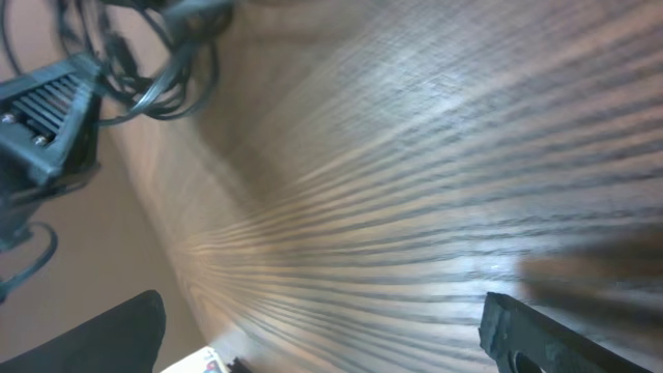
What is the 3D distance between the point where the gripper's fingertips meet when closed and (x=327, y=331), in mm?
135

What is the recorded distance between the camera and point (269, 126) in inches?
6.81

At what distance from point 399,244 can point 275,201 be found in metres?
0.10

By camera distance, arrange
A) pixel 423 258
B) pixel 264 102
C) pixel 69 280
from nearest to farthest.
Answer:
pixel 423 258
pixel 264 102
pixel 69 280

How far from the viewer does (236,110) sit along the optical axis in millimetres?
198

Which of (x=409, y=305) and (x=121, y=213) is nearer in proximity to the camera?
(x=409, y=305)

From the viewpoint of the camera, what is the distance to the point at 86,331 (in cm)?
6.7

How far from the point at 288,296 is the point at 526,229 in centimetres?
19.7

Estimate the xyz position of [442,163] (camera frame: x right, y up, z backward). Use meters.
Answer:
(0.034, 0.007, -0.099)

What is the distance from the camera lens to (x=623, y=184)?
0.219ft

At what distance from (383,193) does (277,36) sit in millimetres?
78

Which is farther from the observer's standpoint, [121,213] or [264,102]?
[121,213]

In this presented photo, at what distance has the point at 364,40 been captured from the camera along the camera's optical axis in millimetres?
104

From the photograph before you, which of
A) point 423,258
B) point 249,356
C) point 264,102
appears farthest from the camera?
point 249,356

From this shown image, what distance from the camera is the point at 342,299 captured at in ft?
0.60

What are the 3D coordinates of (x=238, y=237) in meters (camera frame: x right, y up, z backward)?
(-0.078, -0.046, -0.294)

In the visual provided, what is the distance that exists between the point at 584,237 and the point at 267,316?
0.29 meters

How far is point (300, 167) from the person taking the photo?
0.16 meters

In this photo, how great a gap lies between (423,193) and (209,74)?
0.16 meters

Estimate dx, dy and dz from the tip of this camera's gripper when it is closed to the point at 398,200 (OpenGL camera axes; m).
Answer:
(0.025, 0.030, -0.024)

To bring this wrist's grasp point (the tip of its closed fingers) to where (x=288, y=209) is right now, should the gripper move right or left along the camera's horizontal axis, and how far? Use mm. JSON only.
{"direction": "left", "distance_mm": 22}

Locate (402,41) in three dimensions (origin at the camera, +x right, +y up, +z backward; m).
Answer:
(0.021, 0.040, -0.094)

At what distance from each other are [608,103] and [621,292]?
43 millimetres

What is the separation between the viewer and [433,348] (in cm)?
13.6

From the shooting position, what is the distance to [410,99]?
3.90 inches

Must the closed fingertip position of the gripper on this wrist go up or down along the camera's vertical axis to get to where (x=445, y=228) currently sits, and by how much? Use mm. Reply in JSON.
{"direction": "up", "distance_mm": 21}

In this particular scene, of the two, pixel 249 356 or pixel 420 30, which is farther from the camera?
pixel 249 356
